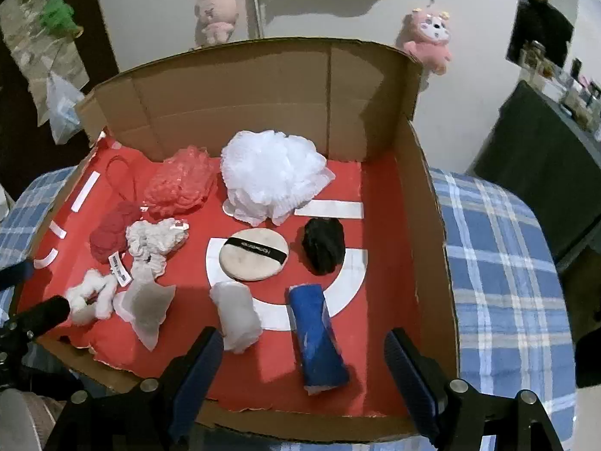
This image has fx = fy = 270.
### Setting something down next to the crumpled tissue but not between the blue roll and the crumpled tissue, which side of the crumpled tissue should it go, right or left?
Left

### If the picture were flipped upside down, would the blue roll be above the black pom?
Yes

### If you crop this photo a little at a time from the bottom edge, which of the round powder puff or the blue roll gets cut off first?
The blue roll

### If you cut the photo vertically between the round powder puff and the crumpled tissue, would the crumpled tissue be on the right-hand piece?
No

